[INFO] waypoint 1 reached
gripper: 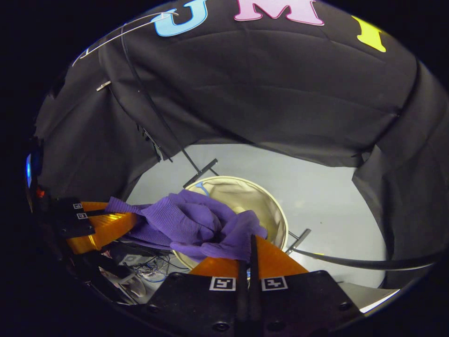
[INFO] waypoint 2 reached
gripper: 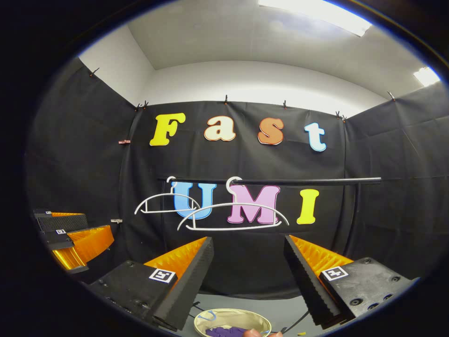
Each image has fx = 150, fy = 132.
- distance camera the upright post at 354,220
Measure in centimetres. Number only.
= 22.3
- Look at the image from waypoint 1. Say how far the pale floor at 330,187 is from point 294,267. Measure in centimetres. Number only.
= 112.0
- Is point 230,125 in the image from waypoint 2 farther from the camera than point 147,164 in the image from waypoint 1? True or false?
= false
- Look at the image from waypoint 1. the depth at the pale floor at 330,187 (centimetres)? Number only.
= 91.3
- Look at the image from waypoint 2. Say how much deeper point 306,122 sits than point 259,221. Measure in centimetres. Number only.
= 16.0
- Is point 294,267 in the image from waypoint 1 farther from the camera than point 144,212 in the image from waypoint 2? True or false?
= false
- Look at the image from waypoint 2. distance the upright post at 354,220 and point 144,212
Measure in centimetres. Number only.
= 74.5
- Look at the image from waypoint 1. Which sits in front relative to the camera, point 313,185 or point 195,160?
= point 313,185
